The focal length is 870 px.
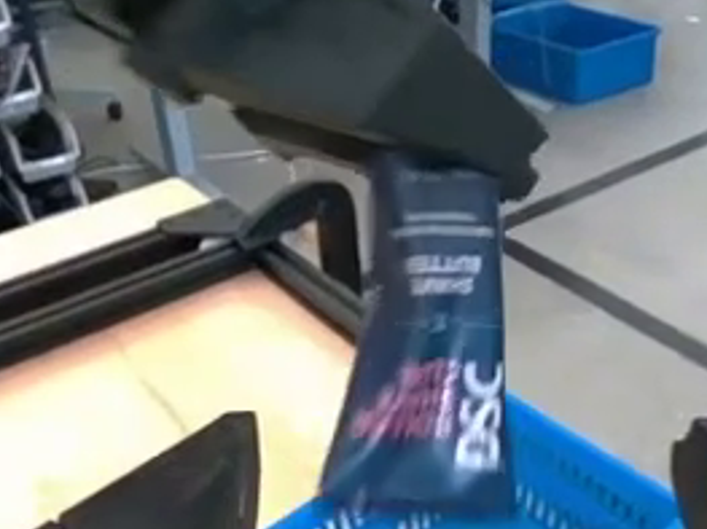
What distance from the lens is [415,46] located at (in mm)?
174

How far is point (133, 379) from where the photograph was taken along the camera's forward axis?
52.9 cm

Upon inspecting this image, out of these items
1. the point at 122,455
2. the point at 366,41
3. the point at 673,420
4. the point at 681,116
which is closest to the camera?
the point at 366,41

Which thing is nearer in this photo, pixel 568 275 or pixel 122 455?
pixel 122 455

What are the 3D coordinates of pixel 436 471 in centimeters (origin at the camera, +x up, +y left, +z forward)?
(-3.8, -1.5, 15.7)

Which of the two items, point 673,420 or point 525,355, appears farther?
point 525,355

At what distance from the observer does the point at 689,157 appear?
2.678 metres

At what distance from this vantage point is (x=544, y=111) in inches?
120.69

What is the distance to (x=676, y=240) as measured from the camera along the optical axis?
225.8 cm

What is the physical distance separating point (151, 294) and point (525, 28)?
3066 millimetres

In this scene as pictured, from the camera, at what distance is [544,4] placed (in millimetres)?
3469

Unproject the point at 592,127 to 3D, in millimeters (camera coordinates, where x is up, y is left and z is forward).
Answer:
(461, -811, 2928)

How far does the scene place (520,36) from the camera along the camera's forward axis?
3208 millimetres

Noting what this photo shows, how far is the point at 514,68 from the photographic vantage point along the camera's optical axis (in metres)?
3.280

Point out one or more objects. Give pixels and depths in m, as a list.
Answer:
- dark blue flat tube (428, 379): 0.163 m
- blue tray (592, 514): 0.371 m

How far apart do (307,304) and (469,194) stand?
41.7 centimetres

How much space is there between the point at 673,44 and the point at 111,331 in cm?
352.5

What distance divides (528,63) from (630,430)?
1891 mm
